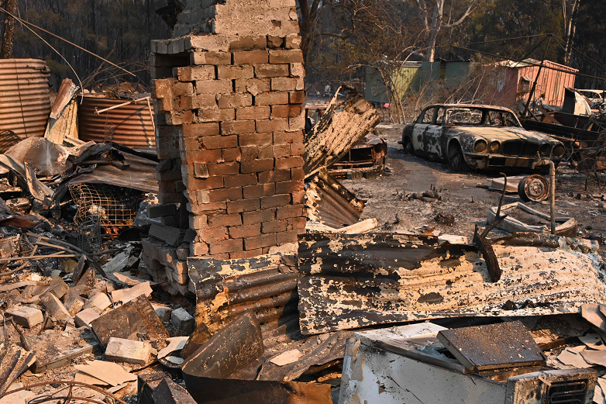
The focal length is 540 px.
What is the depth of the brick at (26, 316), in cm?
446.9
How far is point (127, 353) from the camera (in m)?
4.043
